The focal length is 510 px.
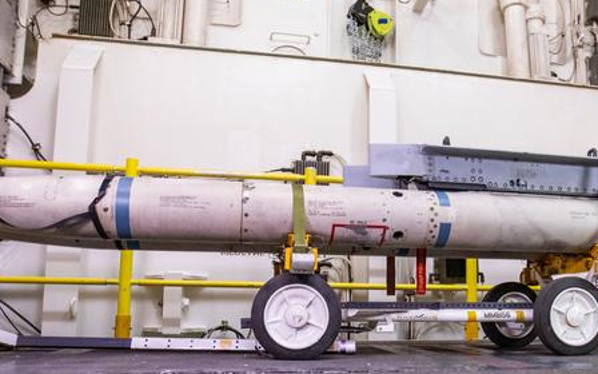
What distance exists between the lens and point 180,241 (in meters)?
2.81

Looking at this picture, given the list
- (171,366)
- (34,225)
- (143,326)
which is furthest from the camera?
(143,326)

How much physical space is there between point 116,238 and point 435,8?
4963 millimetres

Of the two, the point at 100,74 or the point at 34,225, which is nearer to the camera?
the point at 34,225

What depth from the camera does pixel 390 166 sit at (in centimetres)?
284

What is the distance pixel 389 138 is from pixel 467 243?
1991 mm

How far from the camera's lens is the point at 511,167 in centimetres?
287

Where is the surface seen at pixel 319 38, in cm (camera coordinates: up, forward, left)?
(162, 587, -28)

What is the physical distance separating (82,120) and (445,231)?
321 cm

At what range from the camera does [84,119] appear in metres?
4.50

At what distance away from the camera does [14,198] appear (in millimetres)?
2692

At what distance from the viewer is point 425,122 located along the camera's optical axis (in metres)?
4.89

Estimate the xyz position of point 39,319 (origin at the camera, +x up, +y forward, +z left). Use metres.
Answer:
(-1.11, 4.34, 2.08)

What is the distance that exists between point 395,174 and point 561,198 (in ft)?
3.39

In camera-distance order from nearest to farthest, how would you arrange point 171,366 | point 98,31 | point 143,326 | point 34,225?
1. point 171,366
2. point 34,225
3. point 143,326
4. point 98,31

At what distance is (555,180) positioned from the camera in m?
2.85

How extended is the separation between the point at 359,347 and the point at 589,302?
1382 mm

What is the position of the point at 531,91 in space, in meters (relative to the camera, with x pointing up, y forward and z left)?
(0.96, 5.05, -2.40)

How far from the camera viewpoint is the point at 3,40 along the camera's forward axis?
4644 mm

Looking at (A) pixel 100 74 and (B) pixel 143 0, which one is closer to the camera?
(A) pixel 100 74

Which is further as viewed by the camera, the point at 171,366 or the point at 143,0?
the point at 143,0

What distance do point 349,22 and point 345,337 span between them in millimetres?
4177

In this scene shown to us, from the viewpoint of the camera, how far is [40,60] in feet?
16.0
